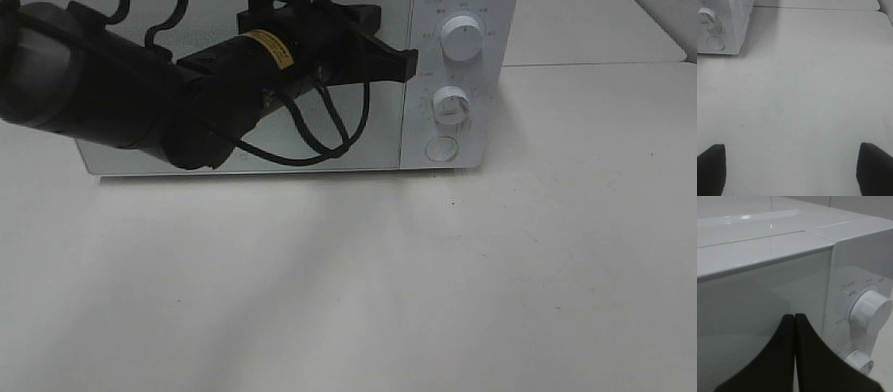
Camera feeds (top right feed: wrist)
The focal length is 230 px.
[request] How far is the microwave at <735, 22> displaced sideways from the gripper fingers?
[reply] Left 10.8 centimetres
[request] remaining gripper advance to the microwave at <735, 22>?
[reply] About 39.6 centimetres
